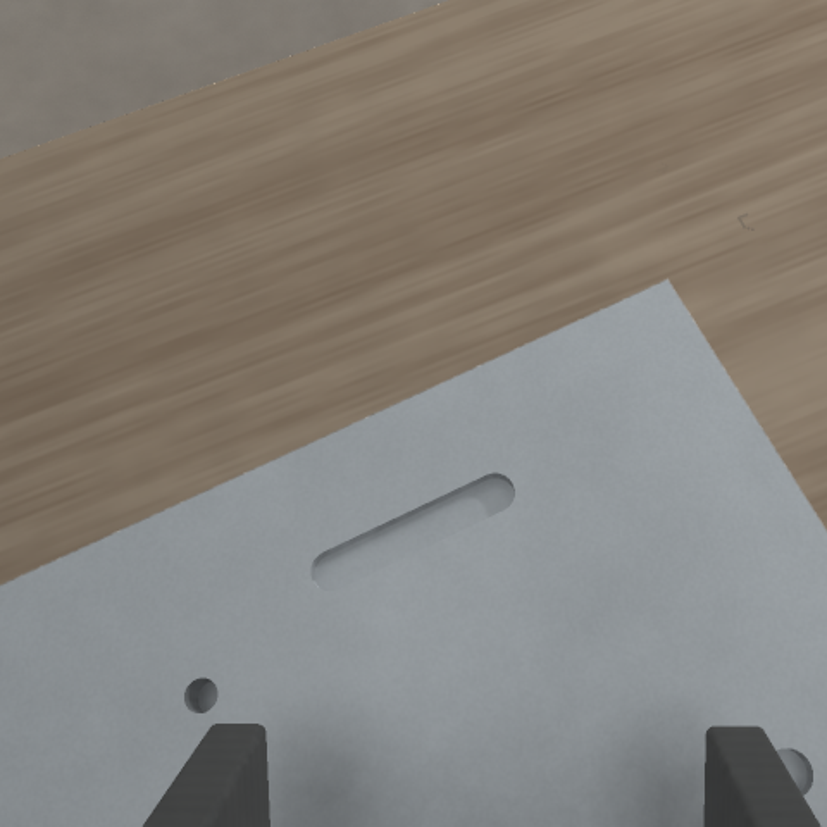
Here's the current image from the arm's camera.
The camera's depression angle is 69°.
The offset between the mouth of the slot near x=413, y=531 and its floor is 3 mm.
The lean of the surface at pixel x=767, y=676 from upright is 90°.
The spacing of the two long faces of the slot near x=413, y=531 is 7 mm.
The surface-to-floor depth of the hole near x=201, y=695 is 7 mm.
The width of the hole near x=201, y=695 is 6 mm.
